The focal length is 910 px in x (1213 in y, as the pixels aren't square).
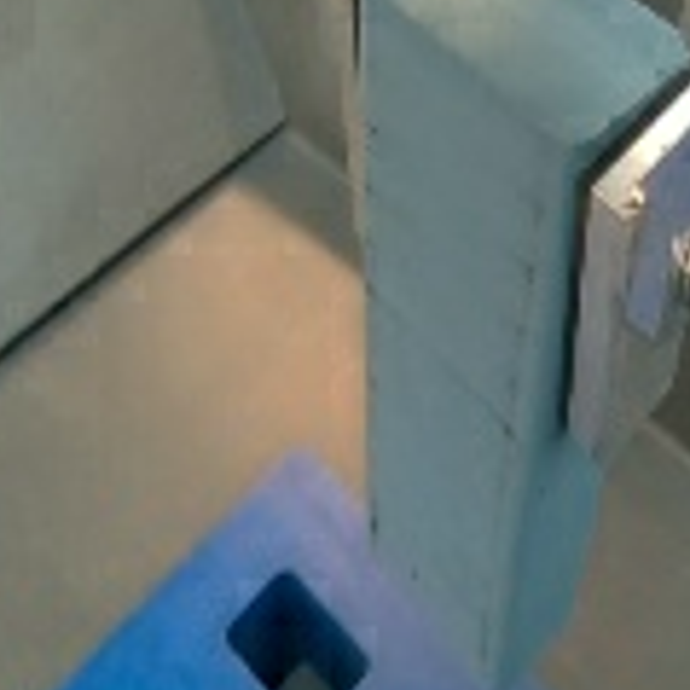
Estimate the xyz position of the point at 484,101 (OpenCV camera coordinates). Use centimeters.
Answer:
(1.7, -2.2, 11.2)

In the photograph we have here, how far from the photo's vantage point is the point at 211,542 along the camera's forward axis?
0.317m

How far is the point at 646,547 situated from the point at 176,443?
20.4 cm

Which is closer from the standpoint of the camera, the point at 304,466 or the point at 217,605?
the point at 217,605

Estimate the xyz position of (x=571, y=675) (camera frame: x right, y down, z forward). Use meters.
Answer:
(0.085, 0.094, 0.328)

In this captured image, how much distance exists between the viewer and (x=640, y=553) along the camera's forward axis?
35.3cm

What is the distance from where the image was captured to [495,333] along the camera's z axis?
0.412 feet

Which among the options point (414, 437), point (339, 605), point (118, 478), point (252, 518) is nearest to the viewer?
point (414, 437)

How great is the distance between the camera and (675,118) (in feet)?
0.346

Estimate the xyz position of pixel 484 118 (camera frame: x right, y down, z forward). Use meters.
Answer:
(0.017, -0.021, 0.113)

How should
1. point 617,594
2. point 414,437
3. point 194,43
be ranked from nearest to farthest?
point 414,437, point 617,594, point 194,43

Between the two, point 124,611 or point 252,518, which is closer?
point 252,518

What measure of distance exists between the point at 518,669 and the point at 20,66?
371mm

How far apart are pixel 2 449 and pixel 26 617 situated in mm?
70

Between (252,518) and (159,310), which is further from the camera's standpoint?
(159,310)

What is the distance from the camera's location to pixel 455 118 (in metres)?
0.117

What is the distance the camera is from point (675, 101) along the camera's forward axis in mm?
109

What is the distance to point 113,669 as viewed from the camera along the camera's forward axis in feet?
0.964

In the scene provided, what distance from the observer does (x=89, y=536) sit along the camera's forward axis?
15.07 inches

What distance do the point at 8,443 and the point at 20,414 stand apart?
0.041 ft

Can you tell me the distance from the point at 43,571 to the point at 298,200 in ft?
0.628

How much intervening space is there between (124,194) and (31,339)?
70 mm

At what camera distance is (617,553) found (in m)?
0.354
